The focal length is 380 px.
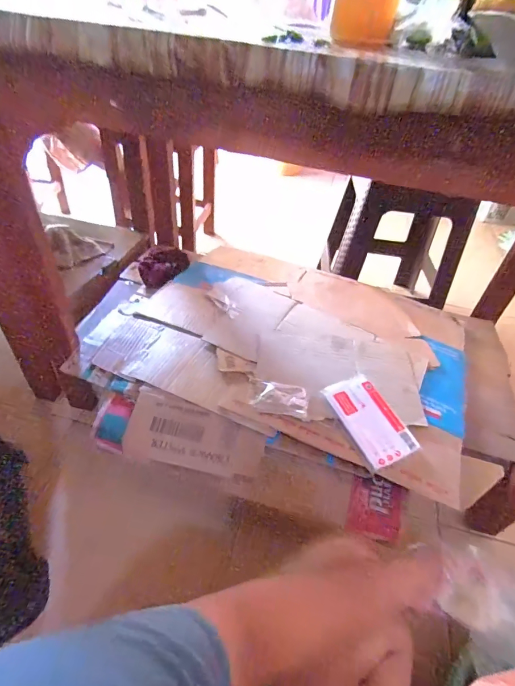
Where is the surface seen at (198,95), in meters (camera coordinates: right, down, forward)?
(-0.061, -0.256, 0.389)

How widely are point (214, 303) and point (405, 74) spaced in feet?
1.903

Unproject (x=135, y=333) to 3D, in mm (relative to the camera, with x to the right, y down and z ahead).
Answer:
(-252, -19, 779)

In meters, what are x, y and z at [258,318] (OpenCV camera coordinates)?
(0.002, -0.051, 0.795)

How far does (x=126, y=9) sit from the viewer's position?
0.571 metres

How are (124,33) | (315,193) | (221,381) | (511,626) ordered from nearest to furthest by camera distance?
(124,33) < (511,626) < (221,381) < (315,193)

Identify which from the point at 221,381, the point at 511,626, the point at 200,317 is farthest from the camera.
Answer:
the point at 200,317

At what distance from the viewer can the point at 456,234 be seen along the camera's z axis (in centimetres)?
95.9

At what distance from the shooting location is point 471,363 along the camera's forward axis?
0.877 meters

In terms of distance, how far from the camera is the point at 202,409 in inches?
25.93

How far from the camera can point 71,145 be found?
1.128 metres

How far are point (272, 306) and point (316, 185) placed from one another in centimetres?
154.7

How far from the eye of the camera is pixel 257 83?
35.2 centimetres

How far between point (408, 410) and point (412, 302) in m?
0.372

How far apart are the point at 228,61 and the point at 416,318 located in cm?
70.6

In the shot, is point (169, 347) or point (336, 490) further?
point (169, 347)

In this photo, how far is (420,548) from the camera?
500mm

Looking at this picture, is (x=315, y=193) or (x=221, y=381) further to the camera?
(x=315, y=193)

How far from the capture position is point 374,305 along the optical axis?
89.8cm

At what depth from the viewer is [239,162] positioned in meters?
2.094

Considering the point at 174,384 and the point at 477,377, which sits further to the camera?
the point at 477,377

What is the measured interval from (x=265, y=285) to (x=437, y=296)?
1.658 feet

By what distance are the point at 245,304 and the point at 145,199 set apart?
481 millimetres
